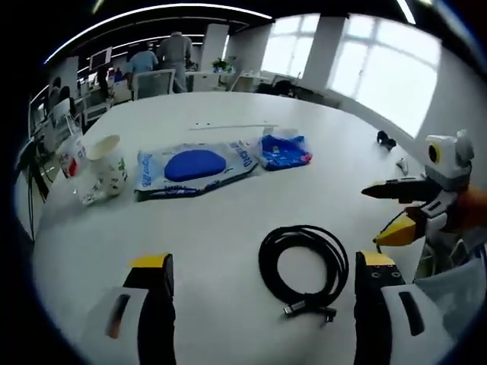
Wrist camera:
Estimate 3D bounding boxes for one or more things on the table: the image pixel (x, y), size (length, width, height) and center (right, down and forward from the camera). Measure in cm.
coiled black cable: [320, 240], [12.7, 12.2, 1.5], [7.5, 9.9, 16.2] cm

